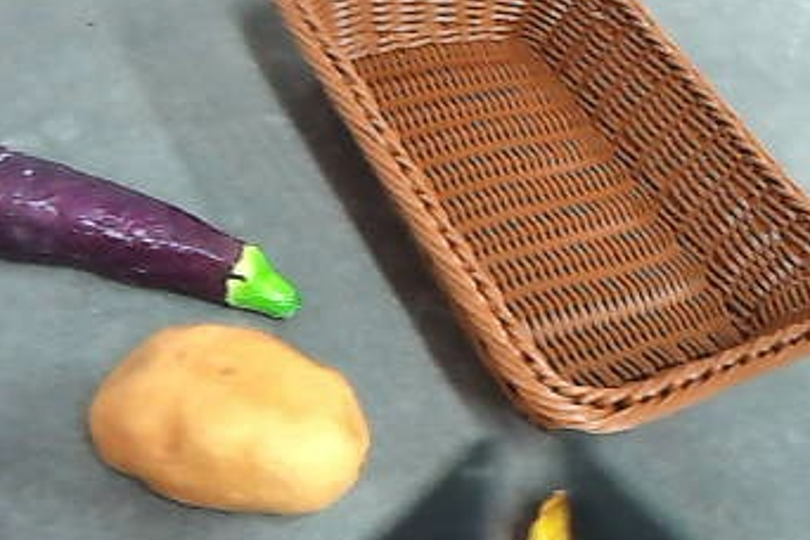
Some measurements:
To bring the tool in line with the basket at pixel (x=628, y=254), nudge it right.
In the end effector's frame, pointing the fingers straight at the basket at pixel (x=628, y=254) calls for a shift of 5 cm right and 12 cm down.
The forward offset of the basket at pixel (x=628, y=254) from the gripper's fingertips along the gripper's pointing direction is 39 cm.
